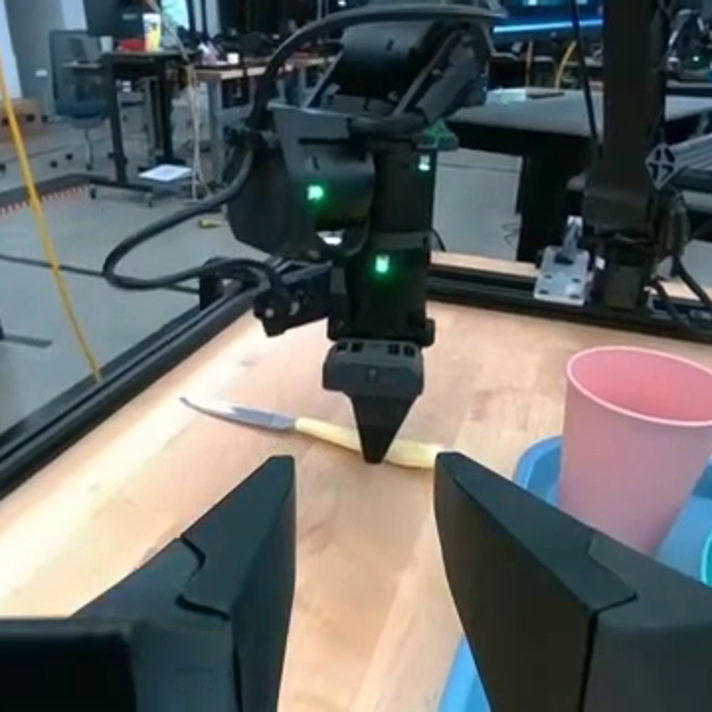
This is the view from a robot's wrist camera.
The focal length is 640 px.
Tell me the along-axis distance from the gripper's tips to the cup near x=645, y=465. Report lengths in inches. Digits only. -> 7.6
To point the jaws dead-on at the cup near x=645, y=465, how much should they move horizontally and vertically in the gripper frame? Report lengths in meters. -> 0.166 to the right / 0.105 down
